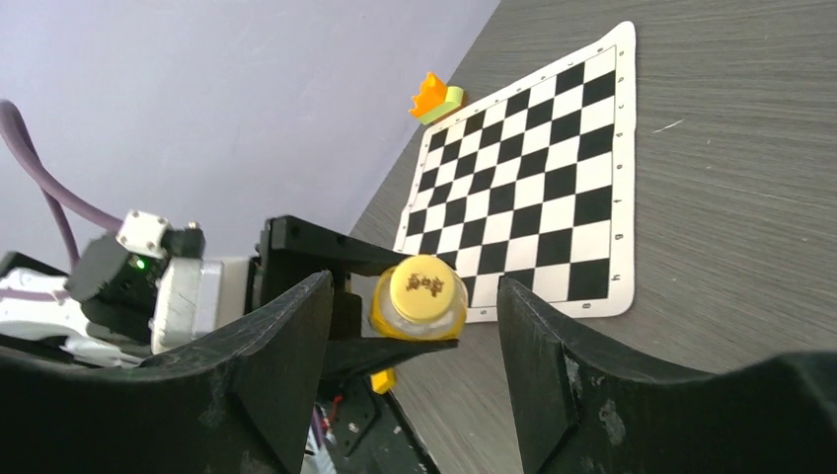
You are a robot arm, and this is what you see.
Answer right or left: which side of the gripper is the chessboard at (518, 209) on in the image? right
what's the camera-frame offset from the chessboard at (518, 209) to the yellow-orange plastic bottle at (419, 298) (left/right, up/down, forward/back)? left by 4.2 inches, down by 2.3 inches, back by 10.7 inches
